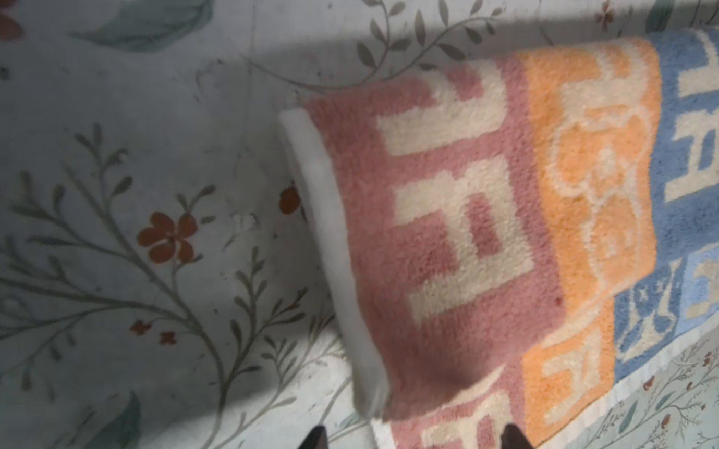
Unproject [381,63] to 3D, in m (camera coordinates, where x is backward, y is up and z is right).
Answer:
(-0.104, 0.043, 0.007)

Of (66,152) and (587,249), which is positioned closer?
(66,152)

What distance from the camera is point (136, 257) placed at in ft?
0.306

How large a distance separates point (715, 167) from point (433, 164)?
0.476 ft

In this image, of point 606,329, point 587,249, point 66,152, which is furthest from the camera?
point 606,329

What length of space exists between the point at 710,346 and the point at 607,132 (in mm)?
247

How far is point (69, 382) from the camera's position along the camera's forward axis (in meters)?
0.094

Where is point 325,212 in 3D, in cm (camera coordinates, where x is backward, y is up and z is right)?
(-8.2, 0.2, -0.7)

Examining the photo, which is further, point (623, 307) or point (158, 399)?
point (623, 307)

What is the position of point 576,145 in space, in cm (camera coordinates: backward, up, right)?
(-10.3, 2.3, 6.9)

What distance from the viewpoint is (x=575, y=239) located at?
10.5 centimetres

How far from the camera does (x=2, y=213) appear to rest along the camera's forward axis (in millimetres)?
84

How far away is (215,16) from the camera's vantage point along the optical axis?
90 millimetres

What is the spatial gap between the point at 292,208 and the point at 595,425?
0.212 metres

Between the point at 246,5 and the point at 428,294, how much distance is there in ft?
0.258

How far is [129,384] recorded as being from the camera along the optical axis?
98mm

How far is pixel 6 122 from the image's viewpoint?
3.24 inches

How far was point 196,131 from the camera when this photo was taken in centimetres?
9.3

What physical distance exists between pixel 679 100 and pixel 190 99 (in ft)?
0.527

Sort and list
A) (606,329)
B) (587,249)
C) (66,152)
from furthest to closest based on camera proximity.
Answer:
(606,329) > (587,249) > (66,152)

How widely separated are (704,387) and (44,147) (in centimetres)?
39.5

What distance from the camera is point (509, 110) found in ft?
0.309
